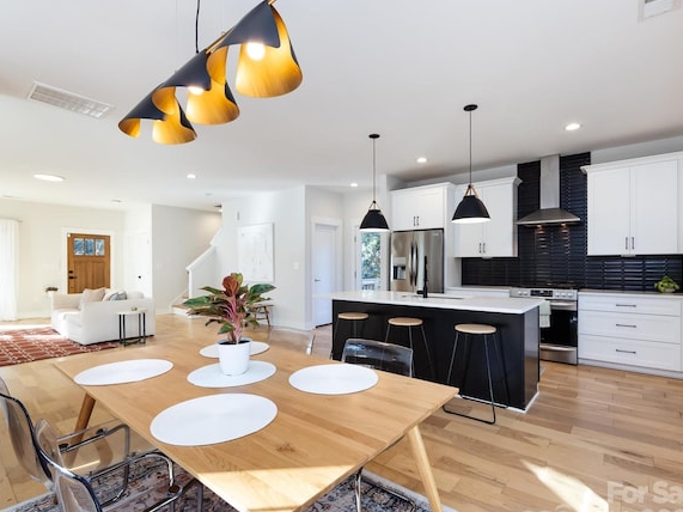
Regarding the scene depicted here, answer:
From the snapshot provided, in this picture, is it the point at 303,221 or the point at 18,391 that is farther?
the point at 303,221

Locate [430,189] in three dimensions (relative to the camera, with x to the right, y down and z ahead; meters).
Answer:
(1.33, -0.99, 5.21)

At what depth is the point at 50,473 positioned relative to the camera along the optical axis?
1131mm

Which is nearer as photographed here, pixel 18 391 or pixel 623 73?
pixel 623 73

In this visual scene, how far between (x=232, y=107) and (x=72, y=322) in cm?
588

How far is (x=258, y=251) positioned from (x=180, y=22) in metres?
5.41

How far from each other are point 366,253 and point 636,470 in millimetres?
5509

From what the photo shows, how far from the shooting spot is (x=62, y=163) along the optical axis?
4923 mm

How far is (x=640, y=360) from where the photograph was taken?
3696 millimetres

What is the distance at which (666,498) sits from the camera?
1748 mm

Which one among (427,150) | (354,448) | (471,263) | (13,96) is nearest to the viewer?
(354,448)

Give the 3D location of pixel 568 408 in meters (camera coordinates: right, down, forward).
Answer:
(1.90, 1.28, 2.84)

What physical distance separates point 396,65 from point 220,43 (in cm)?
183

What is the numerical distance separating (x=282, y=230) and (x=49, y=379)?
4.13m

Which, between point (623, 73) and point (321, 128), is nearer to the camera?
point (623, 73)

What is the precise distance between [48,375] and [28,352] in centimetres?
147

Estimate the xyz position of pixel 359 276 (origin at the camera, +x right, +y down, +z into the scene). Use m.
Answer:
(0.38, 0.44, 7.18)

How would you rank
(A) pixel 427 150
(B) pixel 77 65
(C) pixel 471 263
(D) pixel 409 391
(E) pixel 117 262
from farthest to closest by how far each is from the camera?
(E) pixel 117 262 > (C) pixel 471 263 > (A) pixel 427 150 > (B) pixel 77 65 > (D) pixel 409 391

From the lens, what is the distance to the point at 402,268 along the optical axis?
209 inches

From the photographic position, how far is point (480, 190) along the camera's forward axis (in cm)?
504

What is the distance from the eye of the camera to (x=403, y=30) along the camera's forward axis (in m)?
2.17

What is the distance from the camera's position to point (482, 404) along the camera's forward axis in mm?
2957

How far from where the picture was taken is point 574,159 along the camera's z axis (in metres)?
4.58
